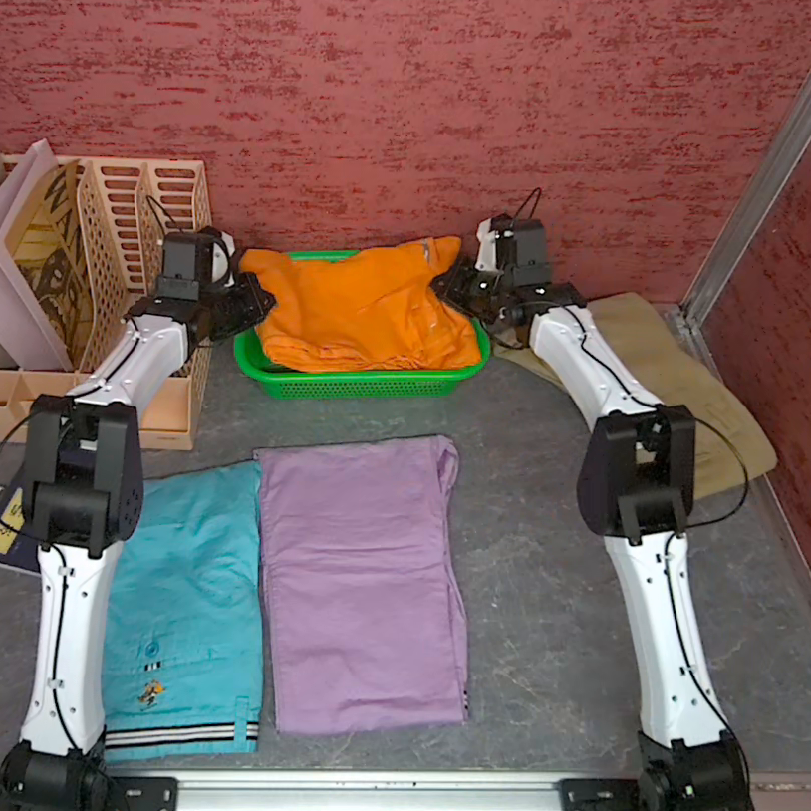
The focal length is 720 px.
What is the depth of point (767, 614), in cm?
90.7
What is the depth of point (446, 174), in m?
1.065
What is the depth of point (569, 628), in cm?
88.8
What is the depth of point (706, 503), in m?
0.996
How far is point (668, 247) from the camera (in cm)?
117.5
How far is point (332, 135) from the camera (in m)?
1.013
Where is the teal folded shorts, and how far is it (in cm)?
(183, 669), 82.3 cm
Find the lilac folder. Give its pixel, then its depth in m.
(20, 335), 0.975 m
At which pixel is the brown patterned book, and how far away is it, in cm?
(45, 248), 99.8 cm
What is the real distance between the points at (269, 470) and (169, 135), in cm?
49.2
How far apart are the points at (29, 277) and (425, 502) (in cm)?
60.2
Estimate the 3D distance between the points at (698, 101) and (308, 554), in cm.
80.2
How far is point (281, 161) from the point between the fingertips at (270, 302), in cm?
20.5
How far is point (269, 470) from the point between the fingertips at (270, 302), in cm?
24.6
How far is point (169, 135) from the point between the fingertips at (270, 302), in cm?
27.3
